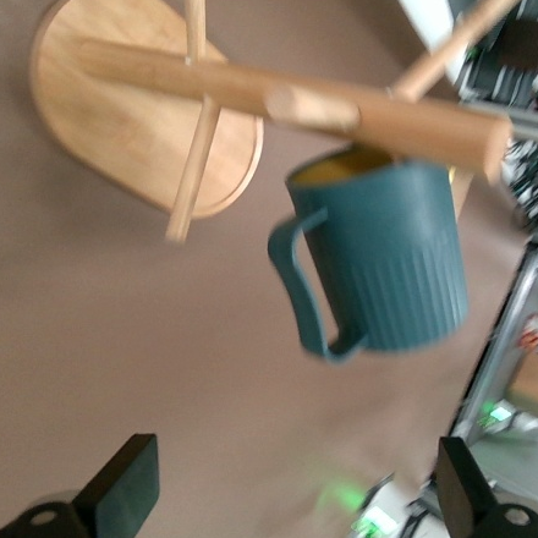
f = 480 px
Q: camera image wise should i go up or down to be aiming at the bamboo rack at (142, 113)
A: Nudge it up.
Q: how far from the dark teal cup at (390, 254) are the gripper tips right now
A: The dark teal cup at (390, 254) is 91mm away.
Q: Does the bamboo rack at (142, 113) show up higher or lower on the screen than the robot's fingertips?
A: In the image, the bamboo rack at (142, 113) appears higher than the robot's fingertips.
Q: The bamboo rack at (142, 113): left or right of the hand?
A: Should be left.
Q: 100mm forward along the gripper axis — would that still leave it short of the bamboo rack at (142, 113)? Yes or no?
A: yes
